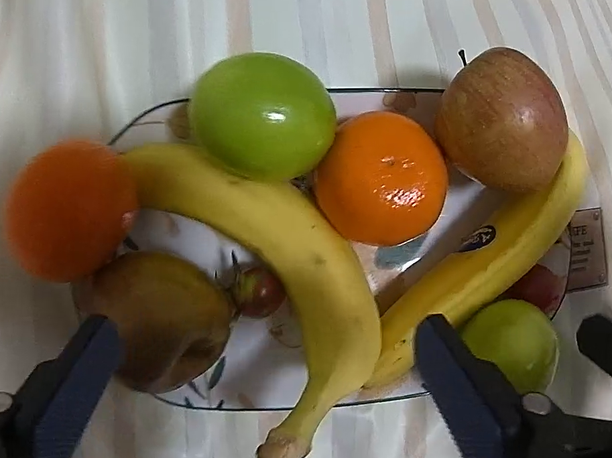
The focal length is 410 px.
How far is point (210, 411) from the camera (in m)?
0.187
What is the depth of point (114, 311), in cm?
14.9
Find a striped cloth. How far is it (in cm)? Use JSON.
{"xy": [35, 34], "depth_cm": 17.5}
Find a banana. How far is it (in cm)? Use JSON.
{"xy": [527, 224], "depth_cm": 16.1}
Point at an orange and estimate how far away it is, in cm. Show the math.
Pixel: (382, 176)
Edges: (352, 240), (415, 122)
Apparent size = sqrt((415 - 352)**2 + (240 - 122)**2) = 134 px
True size ~ 5.8 cm
Depth = focal length * true size / apparent size = 410 * 5.8 / 134 = 17.7 cm
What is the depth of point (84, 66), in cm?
18.5
